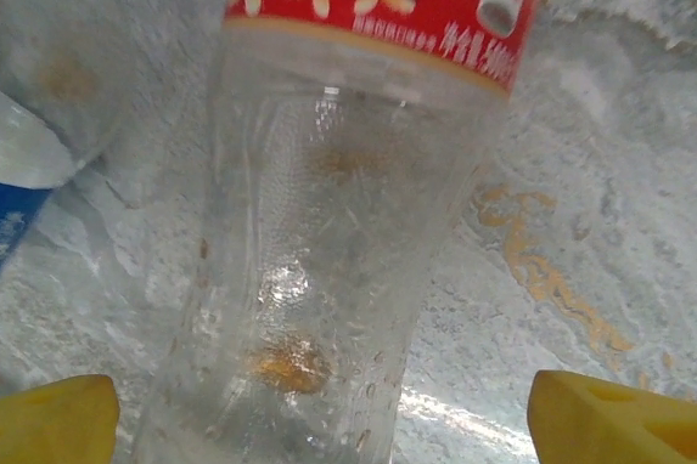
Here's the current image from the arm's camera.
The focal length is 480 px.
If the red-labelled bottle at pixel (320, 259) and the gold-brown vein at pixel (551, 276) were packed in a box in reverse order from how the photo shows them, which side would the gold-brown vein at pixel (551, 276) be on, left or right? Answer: left
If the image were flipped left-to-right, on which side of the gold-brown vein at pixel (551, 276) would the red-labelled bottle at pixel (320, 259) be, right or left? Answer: right
